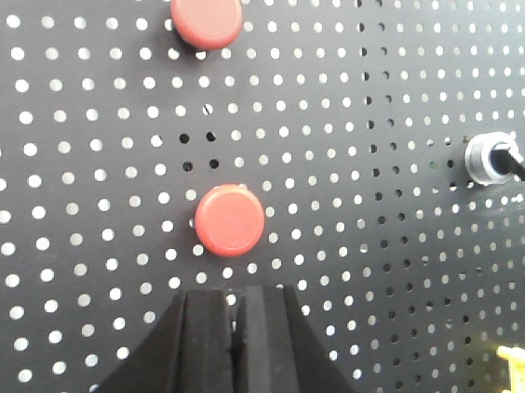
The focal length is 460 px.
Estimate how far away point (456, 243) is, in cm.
33.1
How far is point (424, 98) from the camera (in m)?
0.317
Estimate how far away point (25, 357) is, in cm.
22.9
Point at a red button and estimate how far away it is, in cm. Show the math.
Location: (229, 219)
Edge pixels: (229, 184), (229, 256)
Size in pixels = 256 - 184 = 72 px
Actual size ≈ 3.9 cm
Depth = focal length · actual size / size in pixels = 460 · 3.9 / 72 = 24.9 cm
